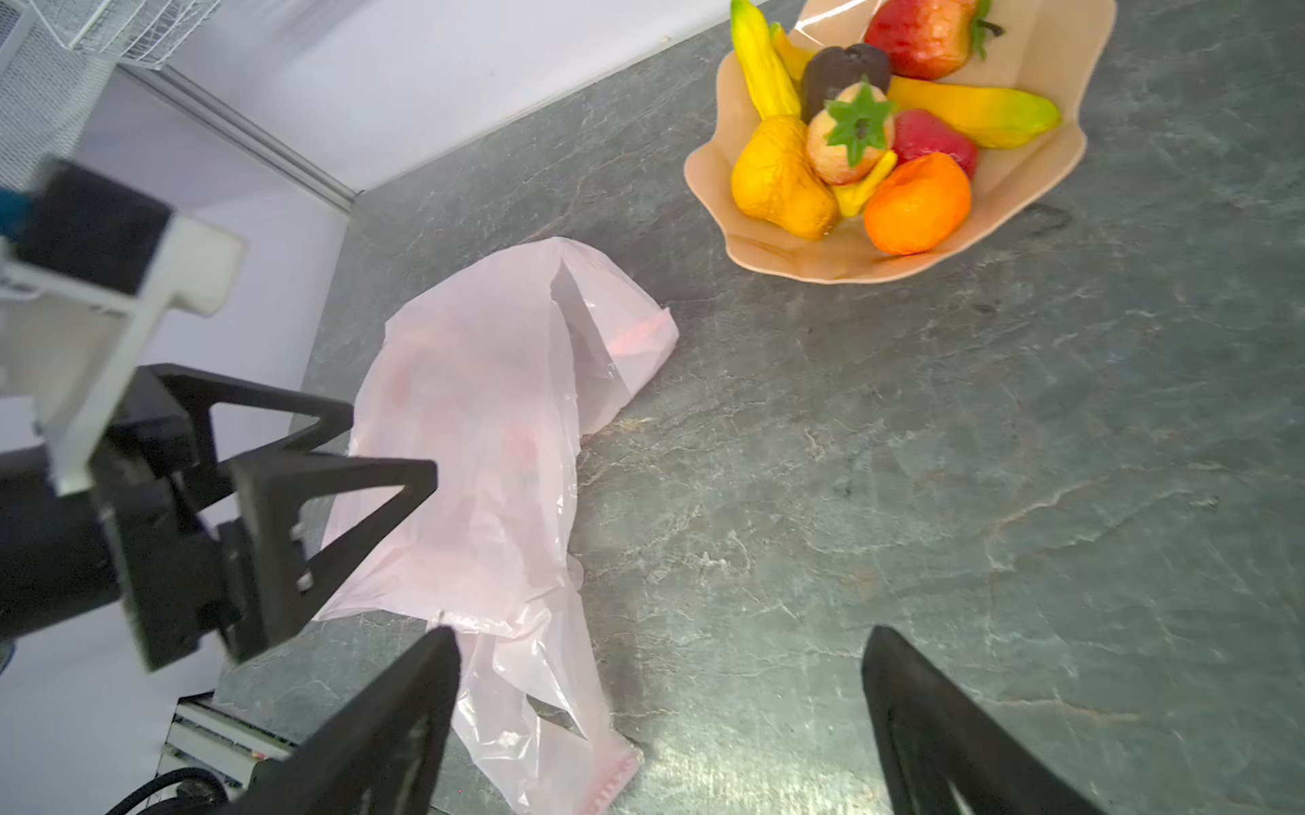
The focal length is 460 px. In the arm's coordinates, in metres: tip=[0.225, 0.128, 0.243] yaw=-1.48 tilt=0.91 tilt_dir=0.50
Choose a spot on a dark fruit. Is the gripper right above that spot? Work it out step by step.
Dark fruit: at (843, 70)
Going straight down, the gripper lands at: (824, 606)
Gap right in the image ≈ 0.058 m
Gap up in the image ≈ 0.306 m
Image right, in the arm's axes = (cos(yaw), sin(yaw)) = (cos(-1.48), sin(-1.48)) = (0.091, -0.996)
Image up, in the arm's axes = (-sin(yaw), cos(yaw)) = (0.996, 0.091)
Move = gap right * image right + gap up * image up = 0.058 * (0.091, -0.996) + 0.306 * (0.996, 0.091) = (0.310, -0.030) m
Target = tip + move = (0.225, 0.128) + (0.310, -0.030) = (0.535, 0.098) m
Distance to move = sqrt(0.310^2 + (-0.030)^2) = 0.311 m
Lined up (within 0.02 m)? 0.311 >= 0.02, so no
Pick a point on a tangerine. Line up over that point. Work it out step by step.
Tangerine: at (917, 206)
Going straight down, the gripper lands at: (824, 606)
Gap right in the image ≈ 0.084 m
Gap up in the image ≈ 0.207 m
Image right, in the arm's axes = (cos(yaw), sin(yaw)) = (cos(-1.48), sin(-1.48)) = (0.091, -0.996)
Image up, in the arm's axes = (-sin(yaw), cos(yaw)) = (0.996, 0.091)
Move = gap right * image right + gap up * image up = 0.084 * (0.091, -0.996) + 0.207 * (0.996, 0.091) = (0.214, -0.065) m
Target = tip + move = (0.225, 0.128) + (0.214, -0.065) = (0.439, 0.063) m
Distance to move = sqrt(0.214^2 + (-0.065)^2) = 0.224 m
Lined up to begin with (within 0.02 m)? 0.224 >= 0.02, so no
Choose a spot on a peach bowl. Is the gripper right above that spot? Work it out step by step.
Peach bowl: at (799, 265)
Going straight down, the gripper lands at: (824, 606)
Gap right in the image ≈ 0.012 m, after correcting for the viewing angle (in raw pixels, the point is left of the landing spot)
Gap up in the image ≈ 0.208 m
Image right, in the arm's axes = (cos(yaw), sin(yaw)) = (cos(-1.48), sin(-1.48)) = (0.091, -0.996)
Image up, in the arm's axes = (-sin(yaw), cos(yaw)) = (0.996, 0.091)
Move = gap right * image right + gap up * image up = 0.012 * (0.091, -0.996) + 0.208 * (0.996, 0.091) = (0.208, 0.007) m
Target = tip + move = (0.225, 0.128) + (0.208, 0.007) = (0.433, 0.135) m
Distance to move = sqrt(0.208^2 + 0.007^2) = 0.208 m
Lined up (within 0.02 m)? 0.208 >= 0.02, so no
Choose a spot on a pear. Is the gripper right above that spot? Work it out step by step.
Pear: at (777, 181)
Going straight down, the gripper lands at: (824, 606)
Gap right in the image ≈ 0.007 m, after correcting for the viewing angle (in raw pixels, the point is left of the landing spot)
Gap up in the image ≈ 0.252 m
Image right, in the arm's axes = (cos(yaw), sin(yaw)) = (cos(-1.48), sin(-1.48)) = (0.091, -0.996)
Image up, in the arm's axes = (-sin(yaw), cos(yaw)) = (0.996, 0.091)
Move = gap right * image right + gap up * image up = 0.007 * (0.091, -0.996) + 0.252 * (0.996, 0.091) = (0.252, 0.016) m
Target = tip + move = (0.225, 0.128) + (0.252, 0.016) = (0.477, 0.144) m
Distance to move = sqrt(0.252^2 + 0.016^2) = 0.253 m
Lined up (within 0.02 m)? 0.253 >= 0.02, so no
